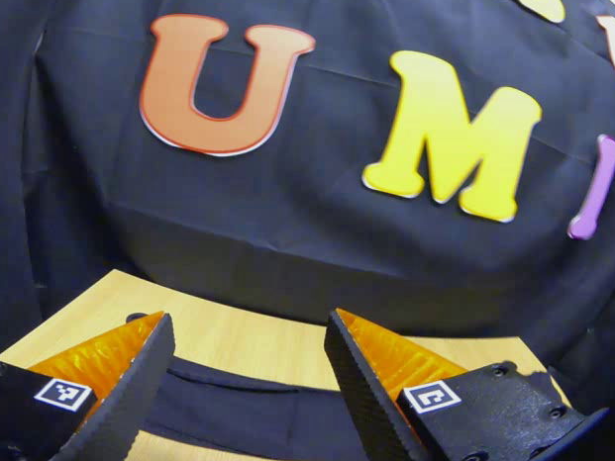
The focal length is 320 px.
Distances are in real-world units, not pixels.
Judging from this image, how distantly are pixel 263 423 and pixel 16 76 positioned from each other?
846mm

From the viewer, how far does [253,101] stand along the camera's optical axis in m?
0.491

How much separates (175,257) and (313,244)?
0.273m

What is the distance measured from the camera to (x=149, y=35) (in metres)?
0.440

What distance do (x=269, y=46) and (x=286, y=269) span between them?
467mm

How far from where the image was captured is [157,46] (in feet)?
1.467

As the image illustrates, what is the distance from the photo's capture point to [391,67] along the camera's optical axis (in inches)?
18.84

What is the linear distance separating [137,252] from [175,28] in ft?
1.731

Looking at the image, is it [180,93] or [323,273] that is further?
[323,273]

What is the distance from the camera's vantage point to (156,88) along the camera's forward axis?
1.553 ft

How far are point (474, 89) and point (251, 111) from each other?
0.430 m

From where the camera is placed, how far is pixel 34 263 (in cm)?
54.9

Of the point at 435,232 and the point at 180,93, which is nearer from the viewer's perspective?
the point at 180,93

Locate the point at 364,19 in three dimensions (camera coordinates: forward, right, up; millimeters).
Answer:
(445, 122, 421)

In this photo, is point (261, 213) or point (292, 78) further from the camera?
point (261, 213)

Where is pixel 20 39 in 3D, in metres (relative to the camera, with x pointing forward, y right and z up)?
(0.321, -0.576, 0.428)

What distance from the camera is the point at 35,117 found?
0.439 metres

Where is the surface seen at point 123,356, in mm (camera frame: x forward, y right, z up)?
(94, -64, -56)

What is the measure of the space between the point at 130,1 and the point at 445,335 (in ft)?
3.640

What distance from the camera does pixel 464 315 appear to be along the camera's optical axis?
2.184 feet

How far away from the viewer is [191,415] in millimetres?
341
